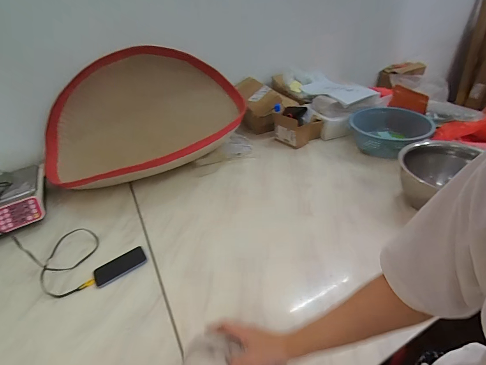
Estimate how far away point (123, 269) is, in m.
0.75
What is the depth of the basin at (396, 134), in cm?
115.1
